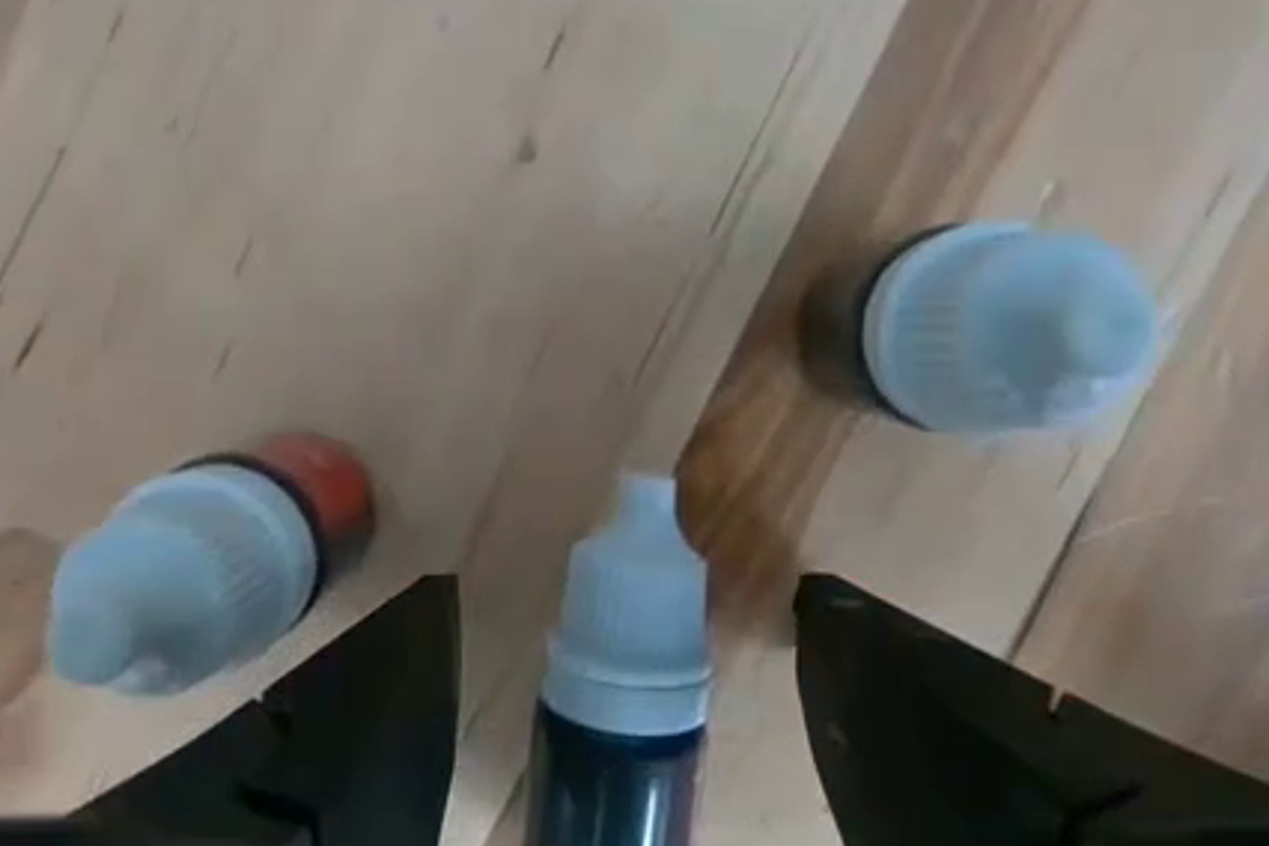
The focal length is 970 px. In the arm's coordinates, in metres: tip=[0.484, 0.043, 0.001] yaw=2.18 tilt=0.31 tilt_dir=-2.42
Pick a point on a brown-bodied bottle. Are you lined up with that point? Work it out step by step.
Brown-bodied bottle: at (198, 570)
Where the gripper would land: (639, 610)
Gap right in the image ≈ -0.036 m
Gap up in the image ≈ 0.011 m
Image right, in the arm's axes = (cos(yaw), sin(yaw)) = (cos(2.18), sin(2.18)) = (-0.572, 0.820)
Image up, in the arm's axes = (-sin(yaw), cos(yaw)) = (-0.820, -0.572)
Move = gap right · image right + gap up · image up = -0.036 · (-0.572, 0.820) + 0.011 · (-0.820, -0.572) = (0.012, -0.036) m
New position = tip + move = (0.484, 0.043) + (0.012, -0.036) = (0.496, 0.007) m
Length of the move = √(0.012² + (-0.036)²) = 0.038 m
Lined up (within 0.02 m)? 0.038 ≥ 0.02, so no
